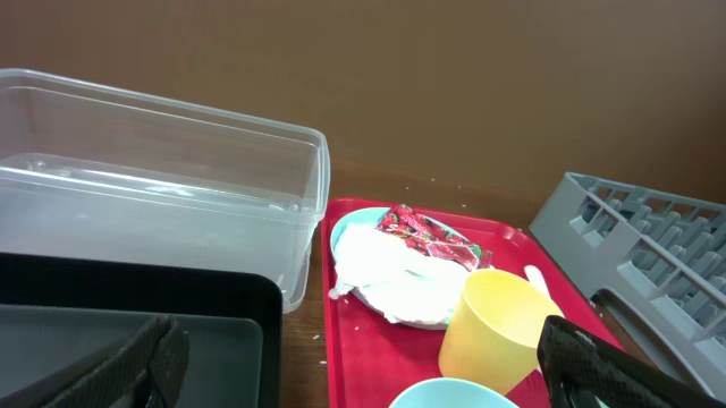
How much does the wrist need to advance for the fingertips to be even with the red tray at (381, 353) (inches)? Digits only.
6
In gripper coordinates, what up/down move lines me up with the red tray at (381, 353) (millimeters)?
170 down
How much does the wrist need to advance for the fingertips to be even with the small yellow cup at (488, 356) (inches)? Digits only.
4
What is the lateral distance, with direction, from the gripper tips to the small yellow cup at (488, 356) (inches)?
3 to the right
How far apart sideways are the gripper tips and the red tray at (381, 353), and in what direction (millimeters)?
15 to the right
